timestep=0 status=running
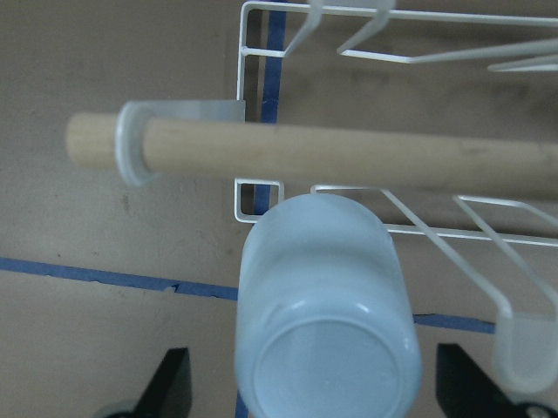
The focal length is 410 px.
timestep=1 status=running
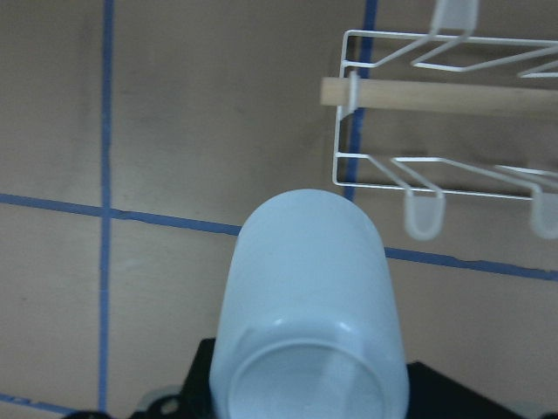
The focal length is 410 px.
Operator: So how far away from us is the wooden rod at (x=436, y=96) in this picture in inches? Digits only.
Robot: 7.5
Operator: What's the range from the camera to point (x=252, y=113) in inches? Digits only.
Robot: 14.8
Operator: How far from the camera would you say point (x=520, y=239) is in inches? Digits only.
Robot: 14.4
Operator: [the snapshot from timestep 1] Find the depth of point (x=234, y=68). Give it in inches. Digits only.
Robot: 14.7
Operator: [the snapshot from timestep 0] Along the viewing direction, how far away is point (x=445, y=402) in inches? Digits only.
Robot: 5.4
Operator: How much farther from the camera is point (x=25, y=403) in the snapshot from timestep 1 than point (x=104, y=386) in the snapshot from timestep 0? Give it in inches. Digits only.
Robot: 5.9
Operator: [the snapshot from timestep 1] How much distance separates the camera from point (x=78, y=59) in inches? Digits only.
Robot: 15.3
